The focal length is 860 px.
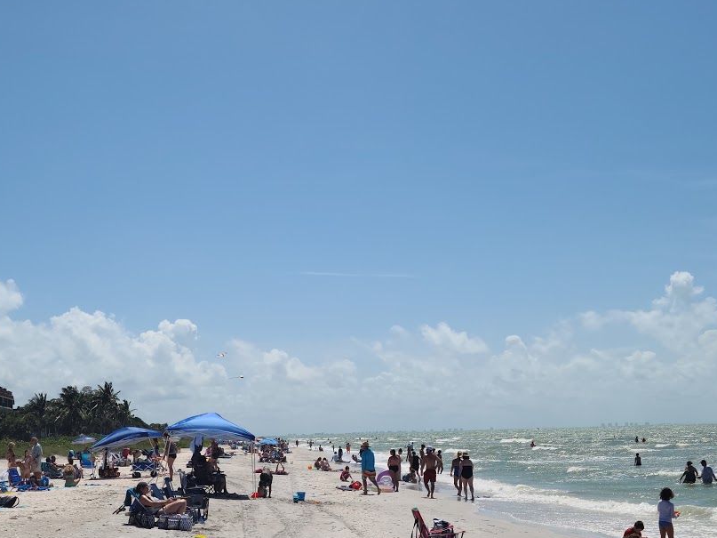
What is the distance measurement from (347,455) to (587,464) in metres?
24.7

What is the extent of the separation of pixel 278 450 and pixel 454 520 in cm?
3406

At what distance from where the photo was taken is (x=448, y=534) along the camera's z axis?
37.9ft

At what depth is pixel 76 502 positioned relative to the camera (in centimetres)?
1868

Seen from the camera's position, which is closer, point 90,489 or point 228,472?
point 90,489

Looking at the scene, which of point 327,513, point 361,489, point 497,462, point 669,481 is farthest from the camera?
point 497,462

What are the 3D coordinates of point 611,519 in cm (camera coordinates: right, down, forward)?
(663, 664, 2238)

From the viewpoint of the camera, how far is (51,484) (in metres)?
25.1

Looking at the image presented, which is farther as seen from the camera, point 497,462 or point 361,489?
point 497,462

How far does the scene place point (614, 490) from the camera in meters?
33.3

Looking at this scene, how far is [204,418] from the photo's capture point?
20176mm

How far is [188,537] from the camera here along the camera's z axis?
13849 millimetres

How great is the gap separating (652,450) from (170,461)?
2504 inches

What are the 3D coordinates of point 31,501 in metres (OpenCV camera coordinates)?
(-7.66, 5.46, 19.11)

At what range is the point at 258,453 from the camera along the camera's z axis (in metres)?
63.3

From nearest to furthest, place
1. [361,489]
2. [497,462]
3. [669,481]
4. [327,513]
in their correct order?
[327,513], [361,489], [669,481], [497,462]

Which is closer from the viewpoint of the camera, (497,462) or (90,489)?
(90,489)

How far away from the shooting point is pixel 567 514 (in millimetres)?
24019

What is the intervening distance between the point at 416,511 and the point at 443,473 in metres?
35.5

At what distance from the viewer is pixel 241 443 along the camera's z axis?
2047 centimetres

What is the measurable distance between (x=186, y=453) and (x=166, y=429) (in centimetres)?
3450

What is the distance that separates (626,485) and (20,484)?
24.3 meters

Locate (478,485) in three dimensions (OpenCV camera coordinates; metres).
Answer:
(5.20, 9.52, 36.89)
